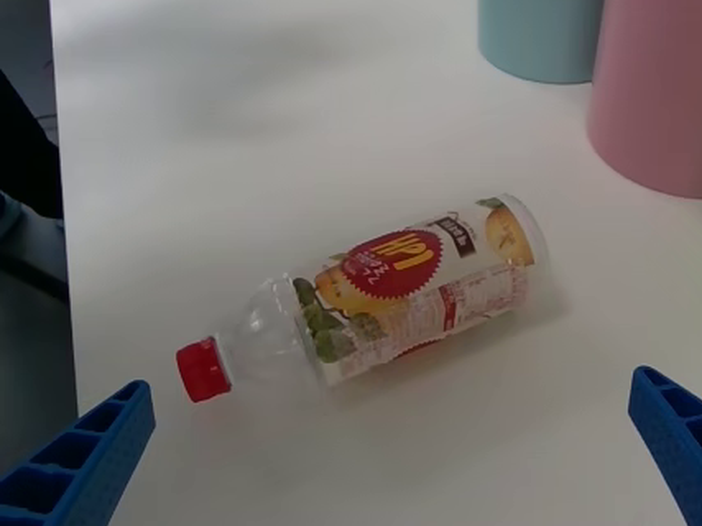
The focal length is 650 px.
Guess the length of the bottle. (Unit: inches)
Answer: ~8.2 in
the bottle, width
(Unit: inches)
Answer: ~2.6 in
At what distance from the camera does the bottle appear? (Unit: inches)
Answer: ~13.4 in
